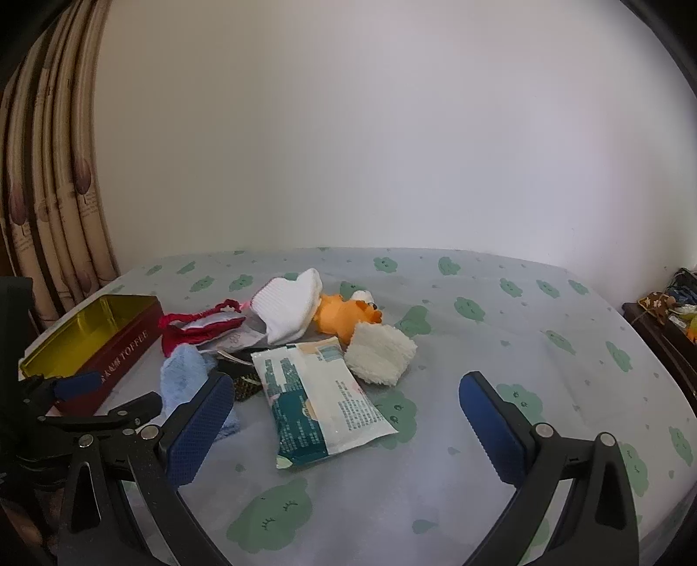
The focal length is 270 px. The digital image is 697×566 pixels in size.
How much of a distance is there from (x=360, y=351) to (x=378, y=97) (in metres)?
0.372

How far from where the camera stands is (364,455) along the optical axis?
16.3cm

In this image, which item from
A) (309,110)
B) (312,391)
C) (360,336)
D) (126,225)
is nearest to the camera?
(312,391)

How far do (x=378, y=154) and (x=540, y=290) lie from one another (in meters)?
0.344

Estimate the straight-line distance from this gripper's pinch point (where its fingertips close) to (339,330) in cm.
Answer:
15.7

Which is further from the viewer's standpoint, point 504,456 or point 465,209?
point 465,209

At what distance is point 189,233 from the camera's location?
0.509m

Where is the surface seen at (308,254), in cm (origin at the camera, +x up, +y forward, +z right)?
(7.4, 47.7, -6.8)

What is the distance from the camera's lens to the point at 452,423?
18.7 cm

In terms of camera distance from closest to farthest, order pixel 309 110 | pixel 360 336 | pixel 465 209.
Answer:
1. pixel 360 336
2. pixel 309 110
3. pixel 465 209

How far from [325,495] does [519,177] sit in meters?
0.502

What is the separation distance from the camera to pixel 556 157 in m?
0.322

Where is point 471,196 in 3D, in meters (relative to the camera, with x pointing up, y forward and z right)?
(0.168, 0.398, 0.211)

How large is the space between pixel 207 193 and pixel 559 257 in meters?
0.711

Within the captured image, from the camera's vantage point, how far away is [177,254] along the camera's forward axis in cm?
54.4

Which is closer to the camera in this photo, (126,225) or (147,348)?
(147,348)

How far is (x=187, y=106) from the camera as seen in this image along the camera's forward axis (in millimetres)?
370

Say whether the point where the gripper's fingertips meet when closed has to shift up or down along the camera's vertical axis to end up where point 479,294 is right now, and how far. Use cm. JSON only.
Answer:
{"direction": "up", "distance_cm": 3.8}

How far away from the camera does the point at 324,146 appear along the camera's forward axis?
38.1cm

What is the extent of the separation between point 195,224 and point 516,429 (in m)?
0.603

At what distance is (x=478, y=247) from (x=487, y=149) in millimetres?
184

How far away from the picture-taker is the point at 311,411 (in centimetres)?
18.8

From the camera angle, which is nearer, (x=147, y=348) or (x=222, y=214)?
(x=147, y=348)

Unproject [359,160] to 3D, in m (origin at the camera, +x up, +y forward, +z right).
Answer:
(0.213, 0.387, 0.020)

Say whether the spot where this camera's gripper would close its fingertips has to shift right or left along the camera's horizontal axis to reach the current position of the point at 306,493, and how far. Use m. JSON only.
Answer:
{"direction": "left", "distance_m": 0.025}

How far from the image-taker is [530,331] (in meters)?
0.280

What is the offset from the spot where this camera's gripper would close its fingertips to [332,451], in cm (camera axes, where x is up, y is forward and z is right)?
(-6.7, 2.9, -1.1)
